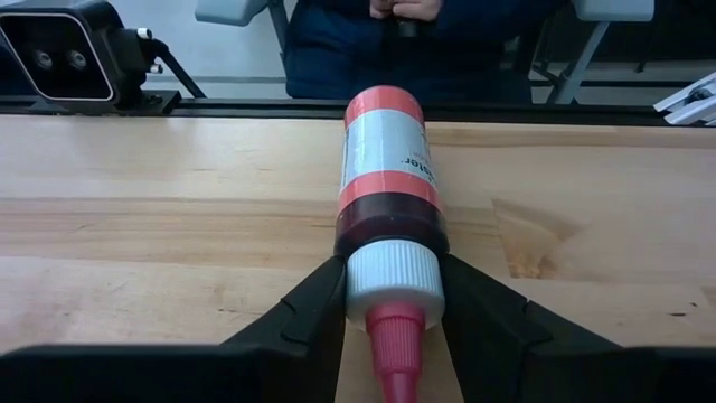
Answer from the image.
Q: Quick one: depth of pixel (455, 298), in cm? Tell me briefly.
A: The depth is 8.7 centimetres.
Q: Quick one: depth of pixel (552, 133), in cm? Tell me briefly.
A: About 18.5 centimetres from the camera.
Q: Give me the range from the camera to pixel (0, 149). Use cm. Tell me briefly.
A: Somewhere near 17.9 centimetres.
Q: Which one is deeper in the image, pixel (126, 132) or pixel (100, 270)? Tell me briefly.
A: Pixel (126, 132), by depth.
